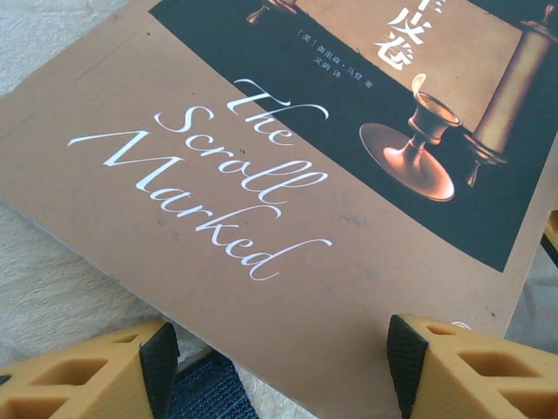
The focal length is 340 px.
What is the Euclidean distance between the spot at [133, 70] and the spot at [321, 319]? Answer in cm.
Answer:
Roughly 9.2 cm
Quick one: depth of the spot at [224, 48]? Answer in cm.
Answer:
Roughly 11.1 cm
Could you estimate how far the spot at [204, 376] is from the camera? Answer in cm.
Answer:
Roughly 9.7 cm
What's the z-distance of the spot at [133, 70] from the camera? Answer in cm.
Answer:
Roughly 10.1 cm
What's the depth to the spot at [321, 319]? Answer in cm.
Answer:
Roughly 9.7 cm
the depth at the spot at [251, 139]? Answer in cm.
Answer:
Roughly 10.6 cm
